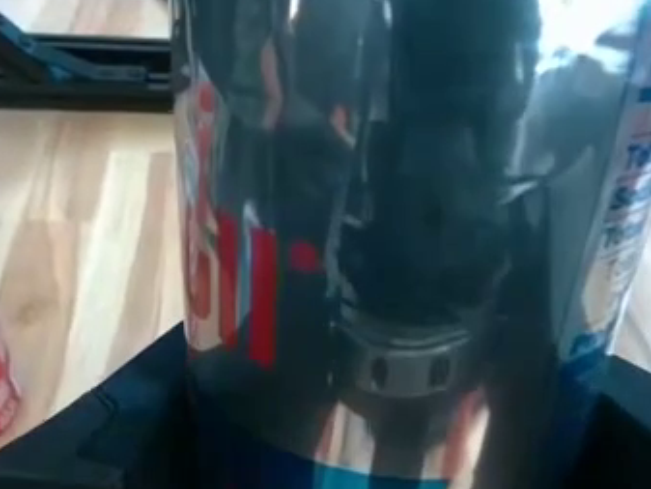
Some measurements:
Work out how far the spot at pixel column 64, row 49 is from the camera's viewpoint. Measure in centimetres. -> 47.0 cm.
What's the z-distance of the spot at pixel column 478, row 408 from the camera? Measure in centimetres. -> 6.3 cm.
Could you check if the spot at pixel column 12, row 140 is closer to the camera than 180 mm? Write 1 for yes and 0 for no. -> 0
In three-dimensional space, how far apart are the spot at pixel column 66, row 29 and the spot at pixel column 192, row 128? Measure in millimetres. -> 537 mm.
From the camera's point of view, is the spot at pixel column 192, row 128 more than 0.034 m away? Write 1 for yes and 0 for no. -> 1
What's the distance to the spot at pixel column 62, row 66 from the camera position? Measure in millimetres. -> 433 mm.
